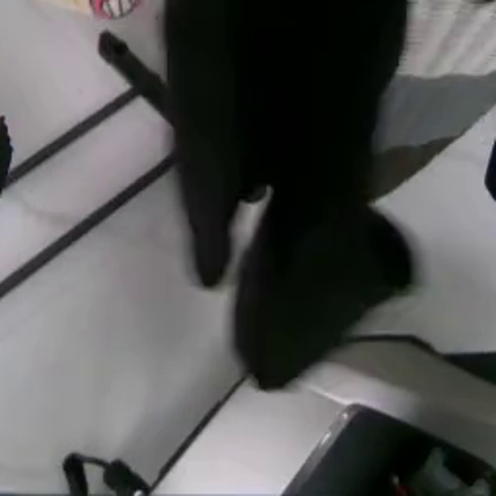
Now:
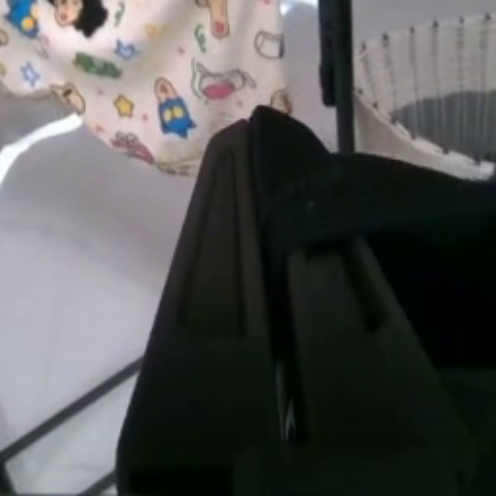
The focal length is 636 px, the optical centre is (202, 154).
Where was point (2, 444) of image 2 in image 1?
out of view
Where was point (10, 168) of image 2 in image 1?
out of view
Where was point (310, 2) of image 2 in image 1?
out of view
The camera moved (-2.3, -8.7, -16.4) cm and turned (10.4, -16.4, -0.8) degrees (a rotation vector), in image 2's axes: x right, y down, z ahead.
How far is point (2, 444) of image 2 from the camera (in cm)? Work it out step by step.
In image 1: out of view, so can't triangulate
Estimated depth: about 108.3 cm
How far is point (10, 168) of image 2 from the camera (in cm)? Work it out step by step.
In image 1: out of view, so can't triangulate
Estimated depth: about 151.1 cm
